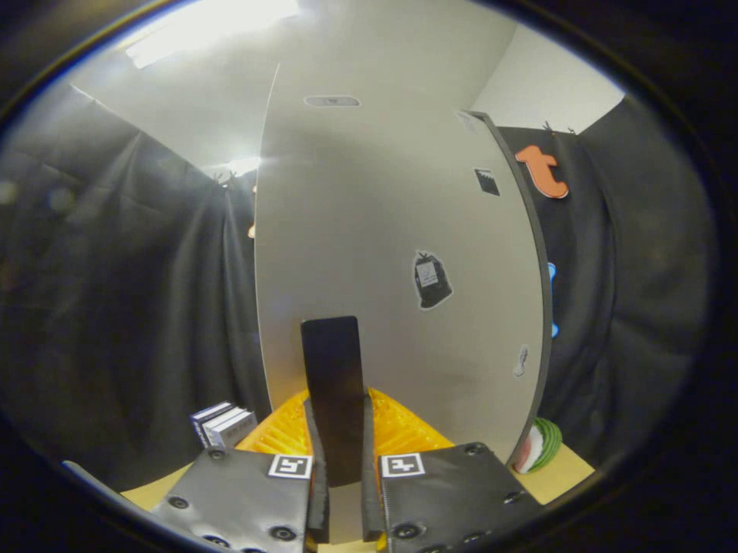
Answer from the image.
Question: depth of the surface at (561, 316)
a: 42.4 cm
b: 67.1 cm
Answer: b

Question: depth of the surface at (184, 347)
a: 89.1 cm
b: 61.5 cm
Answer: b

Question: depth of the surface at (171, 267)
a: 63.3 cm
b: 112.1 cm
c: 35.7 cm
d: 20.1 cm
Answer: a

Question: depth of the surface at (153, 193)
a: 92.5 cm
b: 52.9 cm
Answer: b

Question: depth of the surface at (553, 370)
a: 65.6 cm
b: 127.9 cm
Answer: a

